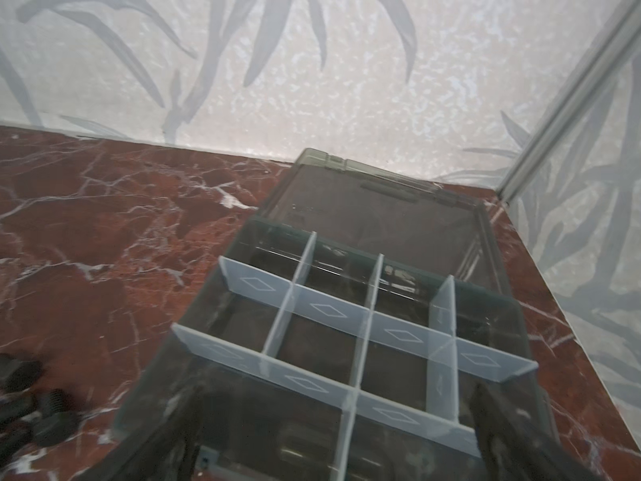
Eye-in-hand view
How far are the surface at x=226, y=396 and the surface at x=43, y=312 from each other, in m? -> 0.191m.
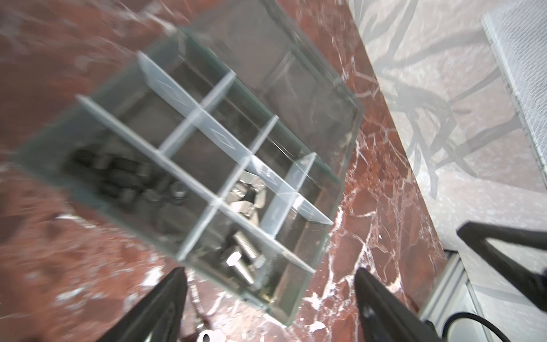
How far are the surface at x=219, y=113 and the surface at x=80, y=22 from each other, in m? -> 0.175m.
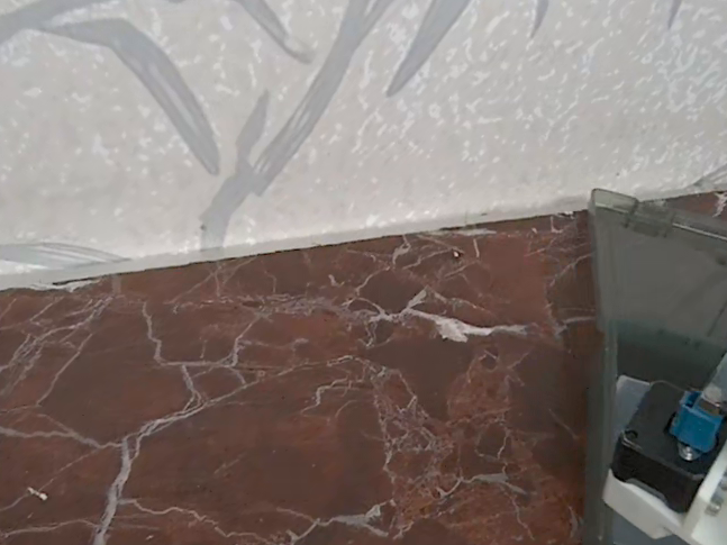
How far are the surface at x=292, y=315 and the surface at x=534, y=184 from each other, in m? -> 0.273m.
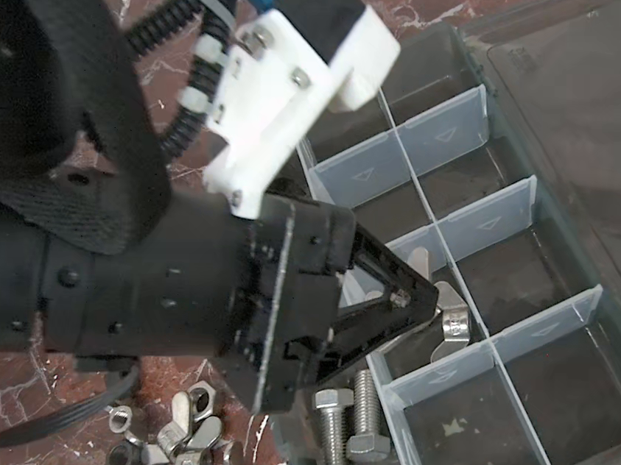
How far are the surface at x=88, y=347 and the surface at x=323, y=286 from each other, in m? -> 0.069m.
